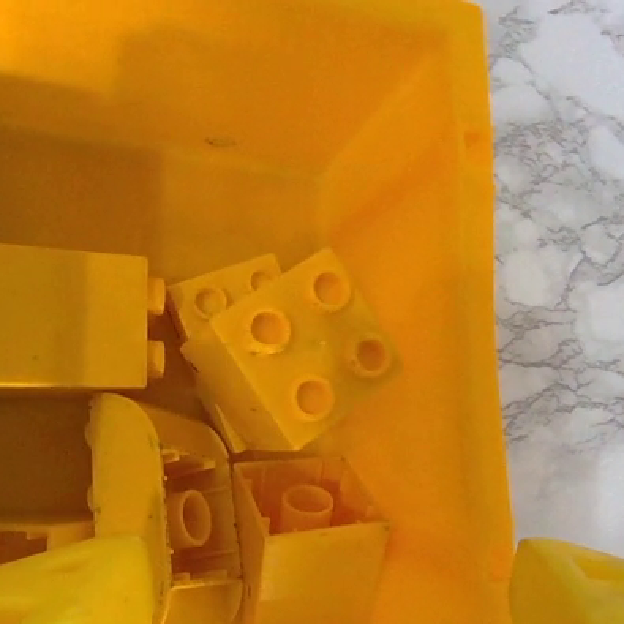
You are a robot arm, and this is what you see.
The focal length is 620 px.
Prompt: Left or right: which direction should I push the yellow bin located at x=196, y=138 to widen its gap from the photo's centre line?
Response: Left

Prompt: Would a gripper starting at the right edge of the image have less or more risk of hitting the yellow bin located at x=196, y=138 than one at the left edge?
Response: Less

